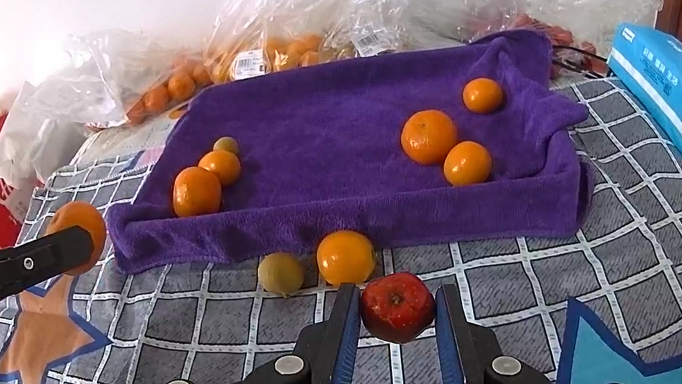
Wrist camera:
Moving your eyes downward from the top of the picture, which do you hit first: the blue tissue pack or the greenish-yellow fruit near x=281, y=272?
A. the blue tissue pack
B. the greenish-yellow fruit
A. the blue tissue pack
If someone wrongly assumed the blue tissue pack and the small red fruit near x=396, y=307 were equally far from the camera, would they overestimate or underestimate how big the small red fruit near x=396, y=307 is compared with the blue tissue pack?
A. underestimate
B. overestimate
B. overestimate
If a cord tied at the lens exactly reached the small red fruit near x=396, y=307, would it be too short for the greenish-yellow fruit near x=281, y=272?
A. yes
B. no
A. yes
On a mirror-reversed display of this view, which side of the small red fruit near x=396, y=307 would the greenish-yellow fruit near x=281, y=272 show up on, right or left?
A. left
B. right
B. right
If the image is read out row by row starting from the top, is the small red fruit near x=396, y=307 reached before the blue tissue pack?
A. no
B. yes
A. no
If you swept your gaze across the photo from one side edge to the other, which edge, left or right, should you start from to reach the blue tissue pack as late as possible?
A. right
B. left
B. left
